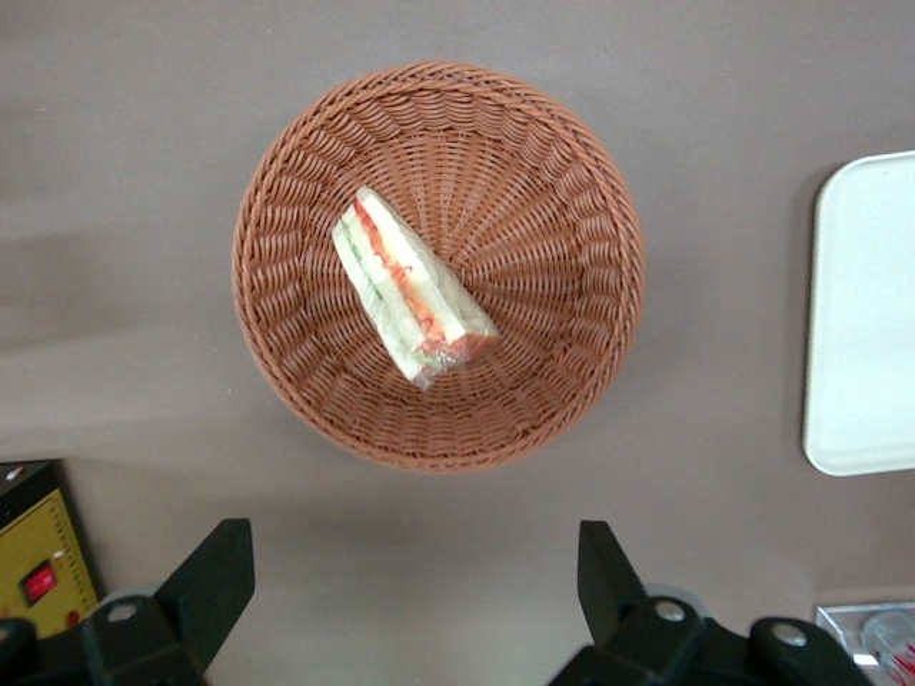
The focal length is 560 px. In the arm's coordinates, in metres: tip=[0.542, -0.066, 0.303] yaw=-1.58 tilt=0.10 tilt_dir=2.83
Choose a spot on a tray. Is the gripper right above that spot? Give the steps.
Tray: at (858, 313)
Going straight down, the gripper lands at: (448, 361)
Offset right in the image ≈ 0.326 m
Offset up in the image ≈ 0.003 m
Image right, in the arm's axes = (cos(yaw), sin(yaw)) = (cos(-1.58), sin(-1.58)) = (-0.009, -1.000)
Image up, in the arm's axes = (-sin(yaw), cos(yaw)) = (1.000, -0.009)
Move = offset right × image right + offset up × image up = 0.326 × (-0.009, -1.000) + 0.003 × (1.000, -0.009) = (0.000, -0.326) m
Goal = tip + move = (0.542, -0.066) + (0.000, -0.326) = (0.542, -0.392) m
Length of the move = √(0.000² + (-0.326)²) = 0.326 m
Lined up (within 0.02 m)? 0.326 ≥ 0.02, so no
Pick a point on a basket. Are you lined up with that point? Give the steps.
Basket: at (571, 185)
Going straight down, the gripper lands at: (448, 361)
Offset right in the image ≈ 0.083 m
Offset up in the image ≈ 0.104 m
Image right, in the arm's axes = (cos(yaw), sin(yaw)) = (cos(-1.58), sin(-1.58)) = (-0.009, -1.000)
Image up, in the arm's axes = (-sin(yaw), cos(yaw)) = (1.000, -0.009)
Move = offset right × image right + offset up × image up = 0.083 × (-0.009, -1.000) + 0.104 × (1.000, -0.009) = (0.103, -0.084) m
Goal = tip + move = (0.542, -0.066) + (0.103, -0.084) = (0.645, -0.150) m
Length of the move = √(0.103² + (-0.084)²) = 0.133 m
Lined up (within 0.02 m)? 0.133 ≥ 0.02, so no
